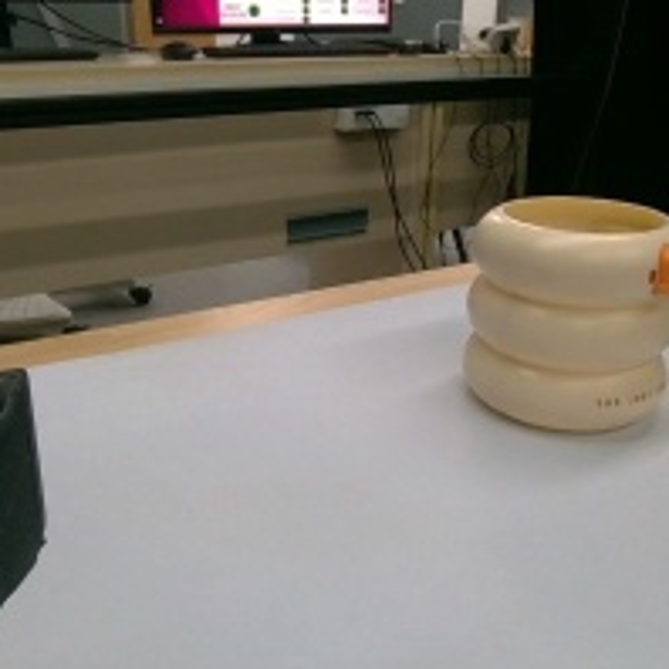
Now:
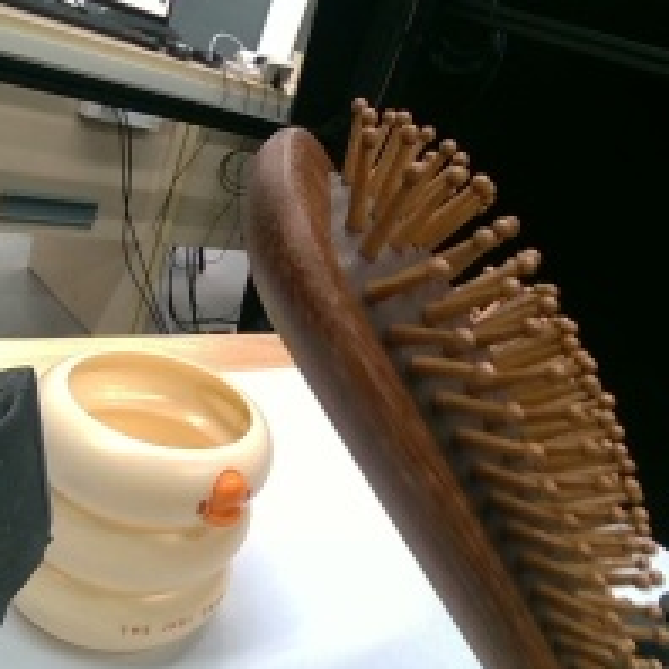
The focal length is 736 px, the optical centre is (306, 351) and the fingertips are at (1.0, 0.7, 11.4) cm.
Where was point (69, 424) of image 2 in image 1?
[521, 234]
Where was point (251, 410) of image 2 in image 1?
[659, 215]
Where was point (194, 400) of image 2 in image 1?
[609, 212]
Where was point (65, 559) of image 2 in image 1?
[533, 350]
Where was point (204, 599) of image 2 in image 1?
[657, 378]
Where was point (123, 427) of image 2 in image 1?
[566, 226]
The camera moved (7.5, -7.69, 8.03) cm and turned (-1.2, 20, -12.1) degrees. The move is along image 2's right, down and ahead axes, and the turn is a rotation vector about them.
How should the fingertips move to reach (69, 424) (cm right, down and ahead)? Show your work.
Match in image 1: (521, 234)
Lens distortion: small
With the camera's turn undone = (521, 234) rotated by (1.2, -20, 12.1) degrees = (281, 243)
Disparity in x = 281 - 69 = 212 px
Pixels from centre = 281 - 306 = -25 px
Depth = (focal length * move right - pixels from centre * move ahead) / disparity = (736 * 7.5 - (-25) * 8.03) / 212 = (5520 - (-200.75)) / 212 = 5720.75 / 212 = 27.0 cm
Right of the camera = (x - centre x) * depth / focal length = (69 - 306) * 27.0 / 736 = -8.7 cm
Down from the camera = (y - centre y) * depth / focal length = (424 - 351) * 27.0 / 736 = 2.7 cm
Offset = (right, down, depth) - fingertips = (-8.7, 2.7, 27.0) - (1.0, 0.7, 11.4) = (-9.7, 2.0, 15.6) cm
If I closed now, would that point be between the fingertips? no
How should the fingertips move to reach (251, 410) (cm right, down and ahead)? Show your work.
Match in image 1: (659, 215)
Lens distortion: small
With the camera's turn undone = (659, 215) rotated by (1.2, -20, 12.1) degrees = (400, 257)
Disparity in y = 257 - 410 = -153 px
Pixels from centre = 257 - 351 = -94 px
Depth = (focal length * move down - pixels from centre * move ahead) / disparity = (736 * (-7.69) - (-94) * 8.03) / (-153) = (-5659.84 - (-754.82)) / (-153) = -4905.02 / (-153) = 32.1 cm
Right of the camera = (x - centre x) * depth / focal length = (251 - 306) * 32.1 / 736 = -2.4 cm
Down from the camera = (y - centre y) * depth / focal length = (410 - 351) * 32.1 / 736 = 2.6 cm
Offset = (right, down, depth) - fingertips = (-2.4, 2.6, 32.1) - (1.0, 0.7, 11.4) = (-3.4, 1.9, 20.7) cm
If I closed now, would that point be between the fingertips? no
